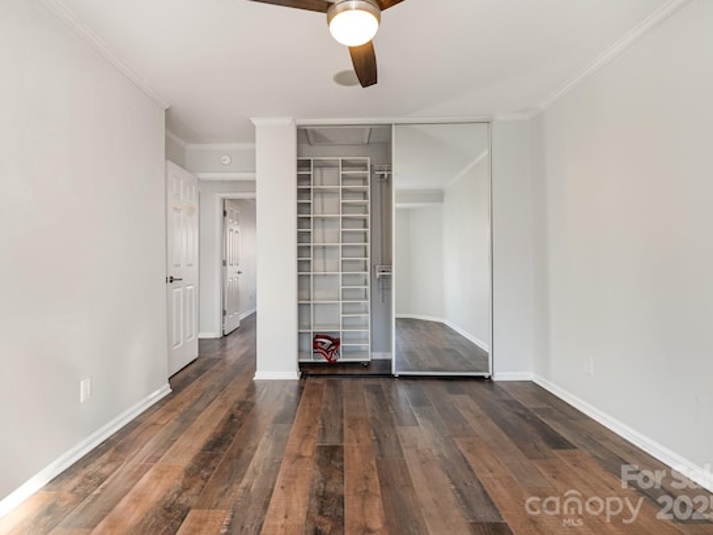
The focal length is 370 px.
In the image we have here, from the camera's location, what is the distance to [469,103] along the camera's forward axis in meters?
3.37

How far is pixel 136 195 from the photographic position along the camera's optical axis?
2.78m

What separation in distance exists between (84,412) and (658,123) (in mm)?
3809

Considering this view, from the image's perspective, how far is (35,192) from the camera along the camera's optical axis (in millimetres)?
1824

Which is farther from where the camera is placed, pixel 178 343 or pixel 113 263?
pixel 178 343

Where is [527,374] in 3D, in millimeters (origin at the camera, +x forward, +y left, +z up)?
(3684, -1644, -1033)

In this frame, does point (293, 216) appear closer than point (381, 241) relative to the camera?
Yes

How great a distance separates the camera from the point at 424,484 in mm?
1927

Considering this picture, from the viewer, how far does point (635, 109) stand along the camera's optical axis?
238 cm

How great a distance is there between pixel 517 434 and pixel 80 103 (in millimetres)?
3470

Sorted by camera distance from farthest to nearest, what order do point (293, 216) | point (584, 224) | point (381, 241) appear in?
point (381, 241) → point (293, 216) → point (584, 224)

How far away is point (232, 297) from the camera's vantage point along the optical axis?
236 inches

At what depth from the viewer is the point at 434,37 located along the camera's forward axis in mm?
2321

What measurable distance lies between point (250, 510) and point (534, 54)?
3.20 m

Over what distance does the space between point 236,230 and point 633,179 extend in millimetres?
5355

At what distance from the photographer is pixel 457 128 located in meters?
3.71

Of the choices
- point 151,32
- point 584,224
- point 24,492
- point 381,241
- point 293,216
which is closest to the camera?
point 24,492

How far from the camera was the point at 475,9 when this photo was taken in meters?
2.08

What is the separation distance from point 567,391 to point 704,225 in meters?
1.70

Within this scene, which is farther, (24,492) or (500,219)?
(500,219)

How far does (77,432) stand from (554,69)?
3995mm

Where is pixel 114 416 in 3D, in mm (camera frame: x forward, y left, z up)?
(2484, 1676, -1029)

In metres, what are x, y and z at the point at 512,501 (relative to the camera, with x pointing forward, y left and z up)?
(1.81, -0.73, -1.11)
